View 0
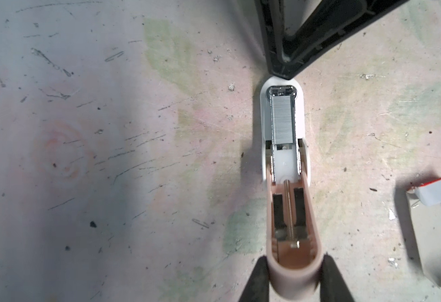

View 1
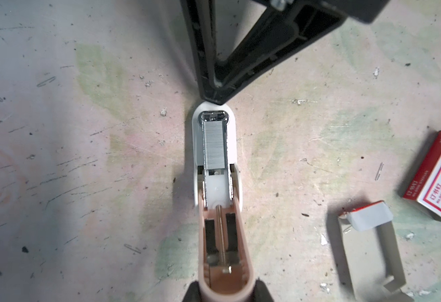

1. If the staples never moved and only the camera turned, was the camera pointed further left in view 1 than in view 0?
No.
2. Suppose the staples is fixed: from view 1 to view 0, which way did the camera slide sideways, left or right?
Left.
